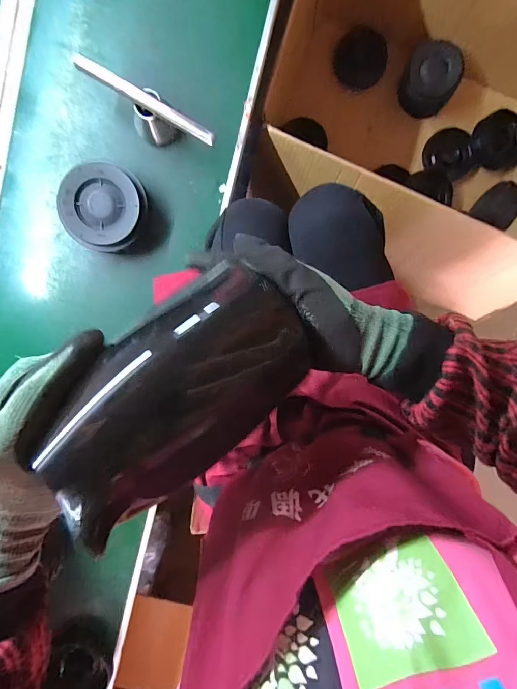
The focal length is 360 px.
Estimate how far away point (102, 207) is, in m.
0.49
